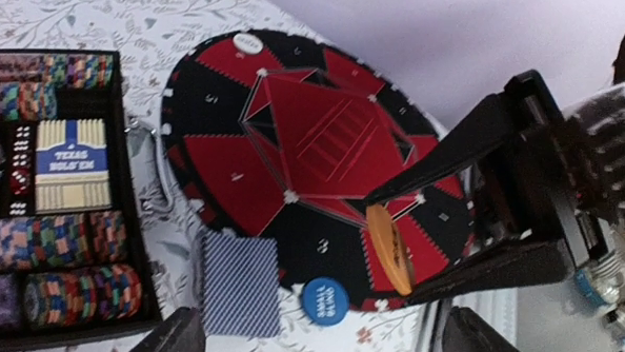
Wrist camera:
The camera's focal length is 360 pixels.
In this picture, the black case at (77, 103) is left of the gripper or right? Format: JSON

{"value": "left"}

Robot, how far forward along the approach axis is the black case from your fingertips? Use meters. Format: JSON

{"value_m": 0.230}

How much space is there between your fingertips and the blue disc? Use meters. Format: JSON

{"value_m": 0.242}

